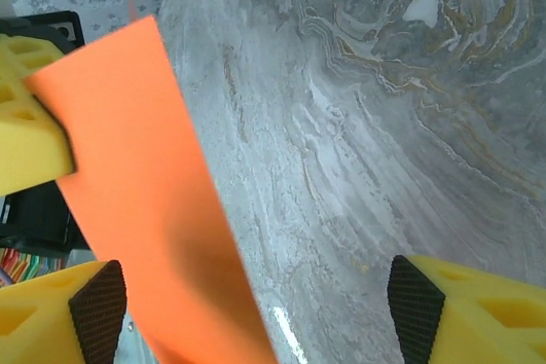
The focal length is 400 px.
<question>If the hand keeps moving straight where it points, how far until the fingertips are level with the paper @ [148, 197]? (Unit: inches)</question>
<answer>Roughly 0.8 in.</answer>
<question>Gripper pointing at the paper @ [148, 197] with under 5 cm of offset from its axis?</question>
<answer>yep</answer>
